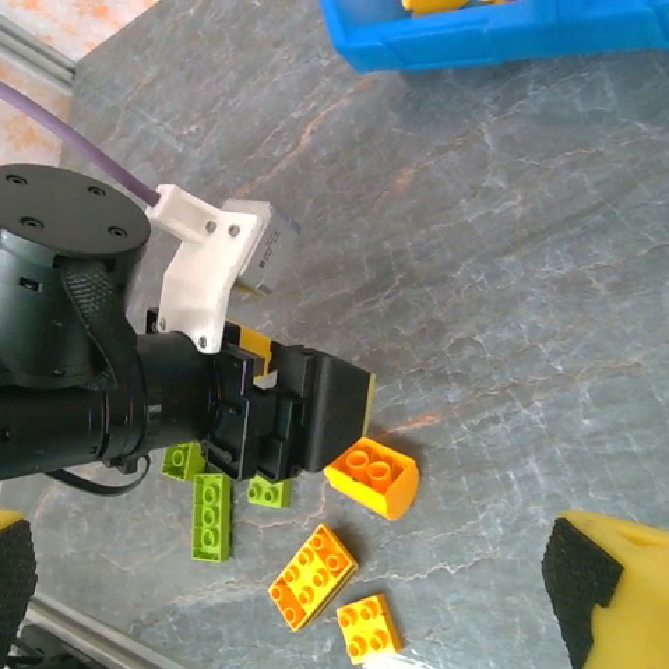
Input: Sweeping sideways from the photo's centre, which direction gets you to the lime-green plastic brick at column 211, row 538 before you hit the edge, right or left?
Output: Left.
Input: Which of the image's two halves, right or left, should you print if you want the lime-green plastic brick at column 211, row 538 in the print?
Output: Left.
